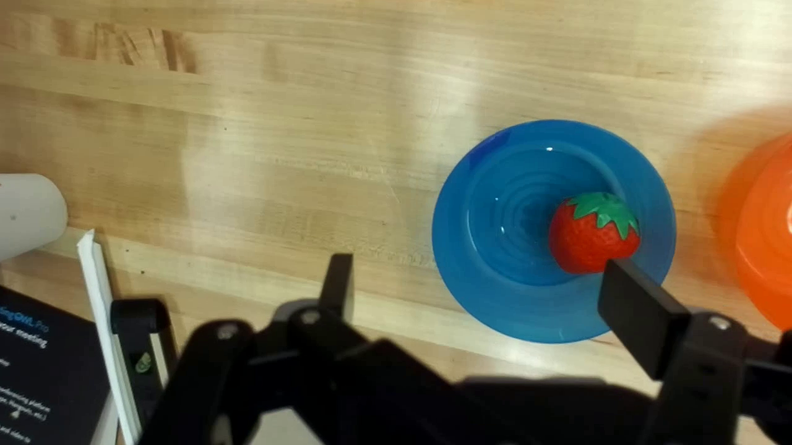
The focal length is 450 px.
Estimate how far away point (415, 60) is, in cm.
27.5
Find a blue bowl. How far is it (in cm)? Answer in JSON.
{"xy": [546, 161], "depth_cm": 26.8}
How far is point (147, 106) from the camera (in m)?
0.322
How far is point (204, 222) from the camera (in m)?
0.332
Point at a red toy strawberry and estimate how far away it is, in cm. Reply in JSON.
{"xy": [595, 237], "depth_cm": 23.2}
